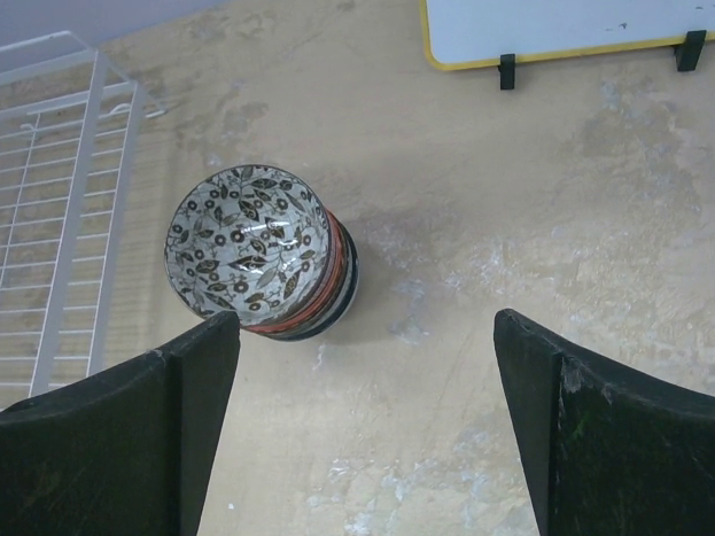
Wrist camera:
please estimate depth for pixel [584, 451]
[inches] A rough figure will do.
3 inches.
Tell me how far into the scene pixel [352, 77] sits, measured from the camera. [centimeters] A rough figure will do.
Close to 49 centimeters.
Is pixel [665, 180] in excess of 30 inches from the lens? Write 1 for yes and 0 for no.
0
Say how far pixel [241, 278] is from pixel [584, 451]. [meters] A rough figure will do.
Just about 0.30 meters.
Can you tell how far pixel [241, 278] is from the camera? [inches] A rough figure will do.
Maybe 14 inches.
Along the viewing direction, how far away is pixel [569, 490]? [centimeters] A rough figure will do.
The camera is 9 centimeters from pixel [569, 490].
